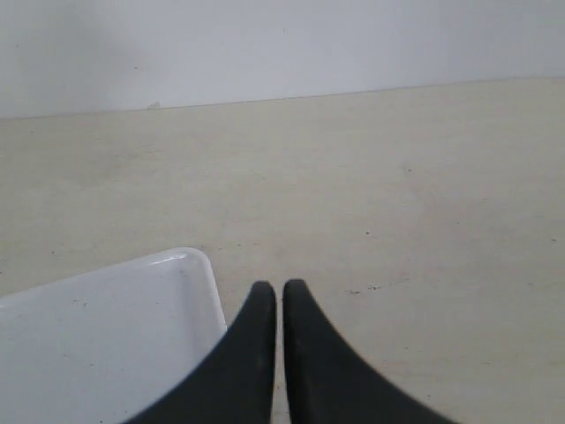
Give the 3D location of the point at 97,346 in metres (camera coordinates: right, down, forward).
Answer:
(-0.139, 0.115, 0.332)

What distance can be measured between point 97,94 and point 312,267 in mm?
500

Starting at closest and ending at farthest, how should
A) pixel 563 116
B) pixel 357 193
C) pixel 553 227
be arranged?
pixel 553 227 < pixel 357 193 < pixel 563 116

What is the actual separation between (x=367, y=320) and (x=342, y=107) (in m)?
0.397

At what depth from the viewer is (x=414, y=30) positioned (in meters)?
0.642

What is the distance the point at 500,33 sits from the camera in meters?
0.647

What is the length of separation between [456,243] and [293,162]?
217 mm

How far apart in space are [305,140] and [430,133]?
16.1 centimetres

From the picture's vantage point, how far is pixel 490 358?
0.298 m

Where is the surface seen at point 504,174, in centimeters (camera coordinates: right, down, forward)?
(24.1, -2.1, 47.4)

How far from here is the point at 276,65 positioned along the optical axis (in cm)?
67.1

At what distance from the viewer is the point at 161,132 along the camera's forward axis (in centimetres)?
63.7

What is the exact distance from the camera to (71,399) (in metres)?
0.297

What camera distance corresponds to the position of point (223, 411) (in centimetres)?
6.2

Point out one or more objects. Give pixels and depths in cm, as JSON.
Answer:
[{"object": "tray", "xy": [107, 336], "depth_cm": 33.9}]

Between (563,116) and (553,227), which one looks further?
(563,116)

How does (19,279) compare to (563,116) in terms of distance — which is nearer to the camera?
(19,279)

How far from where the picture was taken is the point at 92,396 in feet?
0.979
